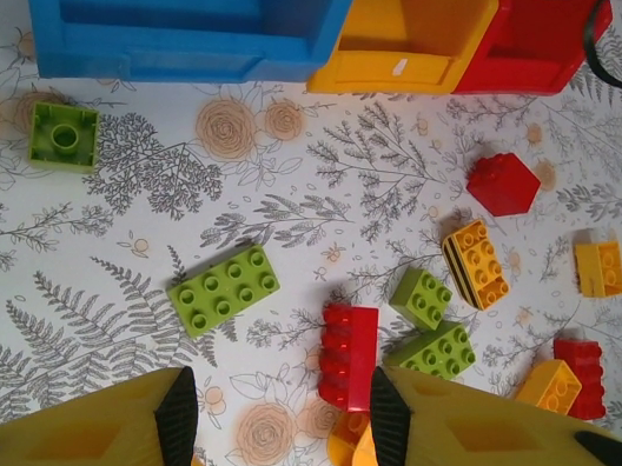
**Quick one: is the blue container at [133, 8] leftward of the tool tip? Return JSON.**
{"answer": true}

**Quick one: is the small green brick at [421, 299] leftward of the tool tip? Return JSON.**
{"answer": false}

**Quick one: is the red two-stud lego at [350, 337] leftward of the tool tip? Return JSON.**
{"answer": false}

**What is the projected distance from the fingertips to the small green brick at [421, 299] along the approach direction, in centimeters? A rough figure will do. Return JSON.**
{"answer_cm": 19}

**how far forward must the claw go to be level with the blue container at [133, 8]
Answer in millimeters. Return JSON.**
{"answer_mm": 235}

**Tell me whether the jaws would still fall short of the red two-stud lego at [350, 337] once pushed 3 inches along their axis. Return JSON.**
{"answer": true}

